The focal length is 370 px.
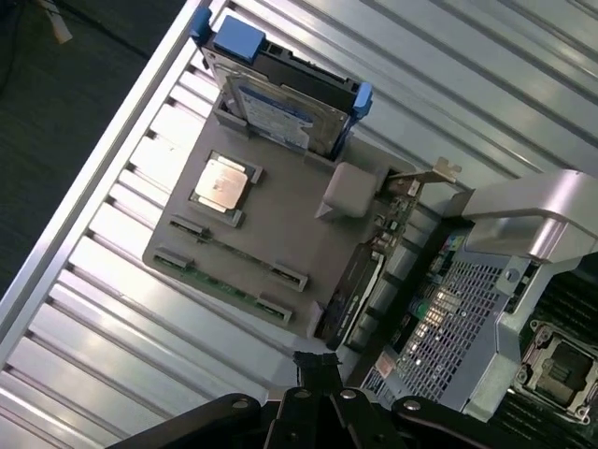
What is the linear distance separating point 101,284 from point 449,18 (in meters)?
0.462

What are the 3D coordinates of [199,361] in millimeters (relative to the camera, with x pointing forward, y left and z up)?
(373, 100, -135)

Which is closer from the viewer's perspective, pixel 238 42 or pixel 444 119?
pixel 238 42

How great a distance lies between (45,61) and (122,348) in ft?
4.257

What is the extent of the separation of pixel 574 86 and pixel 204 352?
481 mm

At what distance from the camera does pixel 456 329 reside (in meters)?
0.267

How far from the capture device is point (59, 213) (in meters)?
0.374

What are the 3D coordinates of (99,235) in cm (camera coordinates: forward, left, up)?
(37.6, 20.4, -0.7)

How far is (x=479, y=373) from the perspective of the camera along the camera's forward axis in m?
0.216

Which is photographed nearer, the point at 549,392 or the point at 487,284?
the point at 487,284

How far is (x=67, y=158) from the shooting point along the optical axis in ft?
4.016

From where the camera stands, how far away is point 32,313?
0.370m

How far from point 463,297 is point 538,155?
21.4 cm

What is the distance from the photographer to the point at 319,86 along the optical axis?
227mm

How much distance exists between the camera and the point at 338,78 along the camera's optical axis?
22.9cm

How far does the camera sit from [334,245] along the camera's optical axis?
1.227ft

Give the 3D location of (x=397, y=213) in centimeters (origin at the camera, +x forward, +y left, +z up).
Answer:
(32.4, -8.7, 1.3)

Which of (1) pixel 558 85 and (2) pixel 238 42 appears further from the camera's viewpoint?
(1) pixel 558 85

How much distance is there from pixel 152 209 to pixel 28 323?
0.561 ft

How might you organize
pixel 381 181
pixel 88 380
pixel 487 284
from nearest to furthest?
1. pixel 487 284
2. pixel 381 181
3. pixel 88 380

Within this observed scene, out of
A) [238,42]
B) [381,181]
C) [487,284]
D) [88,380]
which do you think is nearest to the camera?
[238,42]

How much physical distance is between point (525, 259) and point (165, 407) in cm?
35.1

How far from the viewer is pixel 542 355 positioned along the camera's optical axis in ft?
1.179
